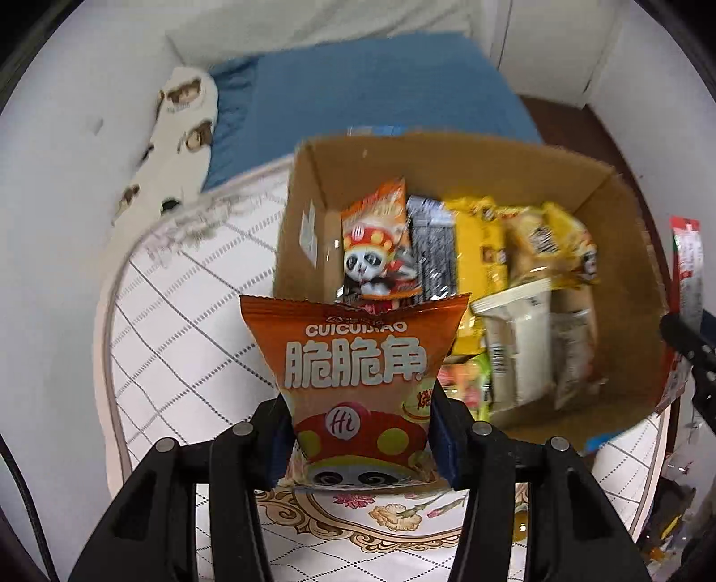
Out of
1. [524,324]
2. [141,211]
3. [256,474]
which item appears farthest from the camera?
[141,211]

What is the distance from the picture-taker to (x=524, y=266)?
232mm

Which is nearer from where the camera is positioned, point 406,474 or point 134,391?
point 406,474

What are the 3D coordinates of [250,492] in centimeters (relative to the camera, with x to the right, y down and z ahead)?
(-2.8, 4.3, 5.6)

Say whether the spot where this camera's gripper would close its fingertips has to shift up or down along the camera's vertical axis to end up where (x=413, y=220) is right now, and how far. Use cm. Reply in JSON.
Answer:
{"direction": "up", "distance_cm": 12.4}

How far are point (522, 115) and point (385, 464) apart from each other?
1207 millimetres

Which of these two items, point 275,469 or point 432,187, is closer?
point 275,469

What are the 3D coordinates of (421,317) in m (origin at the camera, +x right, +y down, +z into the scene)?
(0.019, -0.001, 0.088)

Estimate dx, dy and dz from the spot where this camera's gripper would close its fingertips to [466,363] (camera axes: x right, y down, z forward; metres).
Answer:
(0.089, 0.002, 0.097)

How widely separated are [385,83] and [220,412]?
3.926 feet

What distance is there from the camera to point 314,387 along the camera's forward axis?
0.281ft

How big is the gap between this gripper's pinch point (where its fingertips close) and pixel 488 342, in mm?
144

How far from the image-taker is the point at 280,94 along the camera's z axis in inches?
35.28

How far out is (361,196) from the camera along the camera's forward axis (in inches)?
9.73

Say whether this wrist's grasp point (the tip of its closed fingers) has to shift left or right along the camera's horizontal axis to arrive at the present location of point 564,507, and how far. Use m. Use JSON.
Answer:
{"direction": "right", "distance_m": 0.049}

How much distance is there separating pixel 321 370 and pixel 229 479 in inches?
1.72

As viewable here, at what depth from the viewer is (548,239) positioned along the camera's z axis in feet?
0.753

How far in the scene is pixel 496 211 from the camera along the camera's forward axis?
0.249m

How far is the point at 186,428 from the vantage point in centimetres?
24.1

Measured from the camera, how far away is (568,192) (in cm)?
21.5

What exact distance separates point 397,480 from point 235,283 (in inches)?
9.64

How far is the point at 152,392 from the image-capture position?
252mm

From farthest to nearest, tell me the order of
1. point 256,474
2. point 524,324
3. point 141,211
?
point 141,211 > point 524,324 > point 256,474

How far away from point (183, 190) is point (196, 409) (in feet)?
3.144

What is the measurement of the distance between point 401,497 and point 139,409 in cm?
31.9

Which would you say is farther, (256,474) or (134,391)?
(134,391)

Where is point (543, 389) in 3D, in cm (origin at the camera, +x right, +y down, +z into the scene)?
(16.7, 6.4, 21.5)
